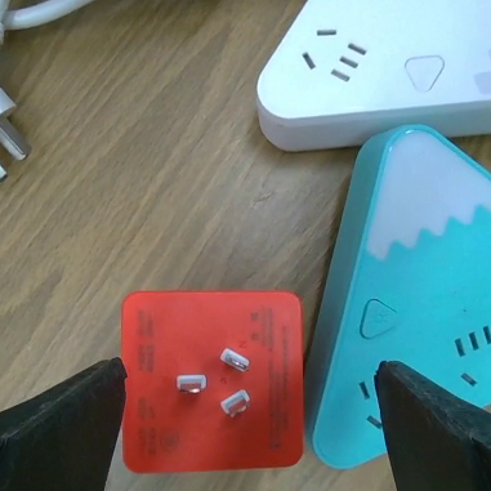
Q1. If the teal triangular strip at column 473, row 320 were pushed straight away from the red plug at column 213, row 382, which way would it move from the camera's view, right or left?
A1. Right.

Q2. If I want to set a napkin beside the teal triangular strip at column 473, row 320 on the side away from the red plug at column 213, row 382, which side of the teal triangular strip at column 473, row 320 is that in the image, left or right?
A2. Right.

